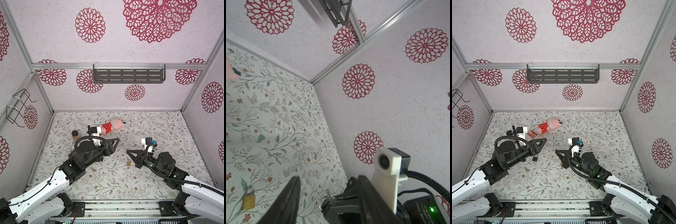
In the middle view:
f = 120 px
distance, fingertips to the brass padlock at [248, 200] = 29.9 cm
